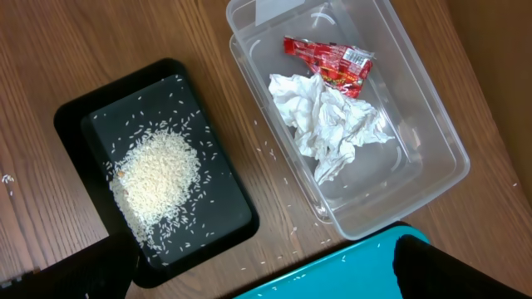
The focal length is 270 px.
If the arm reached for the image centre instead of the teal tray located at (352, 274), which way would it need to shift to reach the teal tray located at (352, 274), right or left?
right
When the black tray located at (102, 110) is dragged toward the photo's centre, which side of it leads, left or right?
right
